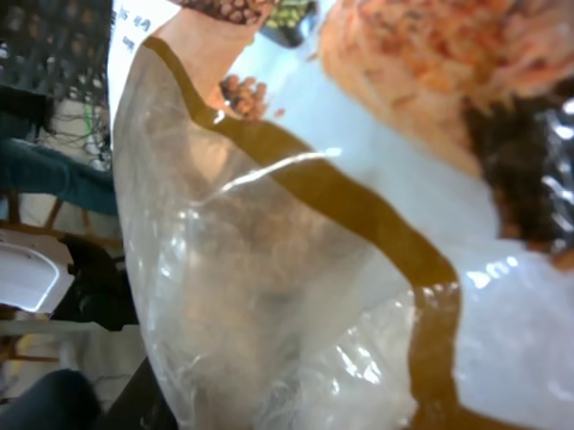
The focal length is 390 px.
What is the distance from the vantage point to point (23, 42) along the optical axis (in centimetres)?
41.3

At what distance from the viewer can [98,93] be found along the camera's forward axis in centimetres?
51.9

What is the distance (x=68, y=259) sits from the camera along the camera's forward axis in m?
0.38

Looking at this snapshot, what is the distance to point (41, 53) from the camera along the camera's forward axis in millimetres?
434

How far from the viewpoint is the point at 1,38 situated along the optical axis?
0.40 m

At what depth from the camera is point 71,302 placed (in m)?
0.38

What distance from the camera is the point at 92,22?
44.1 centimetres

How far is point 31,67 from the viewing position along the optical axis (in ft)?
1.44

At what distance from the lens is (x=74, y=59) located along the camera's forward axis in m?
0.46
